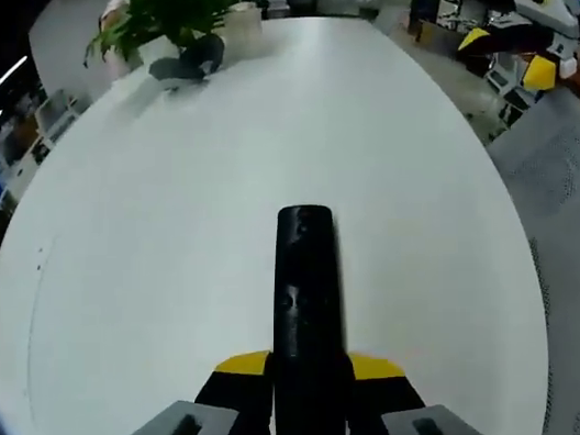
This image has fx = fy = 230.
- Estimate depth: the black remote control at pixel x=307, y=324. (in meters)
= 0.111
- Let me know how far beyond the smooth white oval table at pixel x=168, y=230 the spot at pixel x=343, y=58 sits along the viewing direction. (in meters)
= 0.208
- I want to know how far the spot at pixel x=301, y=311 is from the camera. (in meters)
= 0.116
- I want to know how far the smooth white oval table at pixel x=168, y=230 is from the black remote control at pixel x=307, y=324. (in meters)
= 0.144
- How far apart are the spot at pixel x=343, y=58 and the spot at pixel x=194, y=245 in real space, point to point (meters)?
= 0.453
